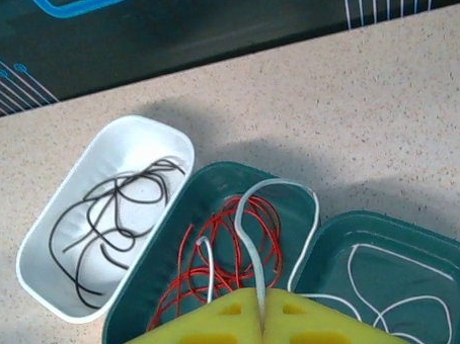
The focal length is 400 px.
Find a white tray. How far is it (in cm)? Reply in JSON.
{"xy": [131, 143], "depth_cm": 55.2}
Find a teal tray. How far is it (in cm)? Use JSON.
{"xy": [412, 260], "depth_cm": 39.7}
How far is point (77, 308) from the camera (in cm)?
45.8
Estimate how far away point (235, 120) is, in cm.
55.1
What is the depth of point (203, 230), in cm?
47.3
